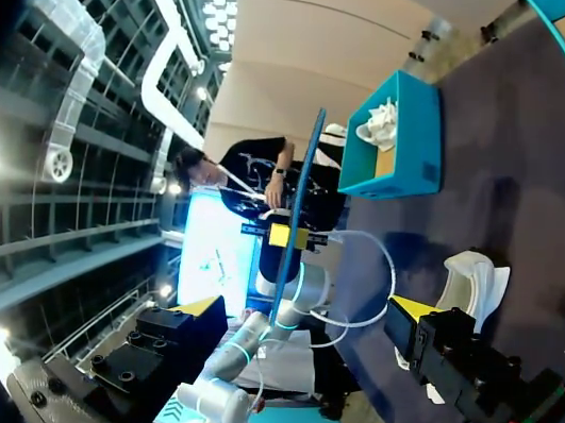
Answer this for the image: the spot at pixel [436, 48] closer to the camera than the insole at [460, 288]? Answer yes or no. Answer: no
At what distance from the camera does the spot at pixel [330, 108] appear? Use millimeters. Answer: 2105 millimeters
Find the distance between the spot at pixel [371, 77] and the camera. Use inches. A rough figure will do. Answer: 79 inches
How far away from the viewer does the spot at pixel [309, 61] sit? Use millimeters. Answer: 1964 millimeters
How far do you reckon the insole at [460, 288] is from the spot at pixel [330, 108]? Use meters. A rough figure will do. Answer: 2.20 meters
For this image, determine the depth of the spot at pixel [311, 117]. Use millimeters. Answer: 2094 millimeters
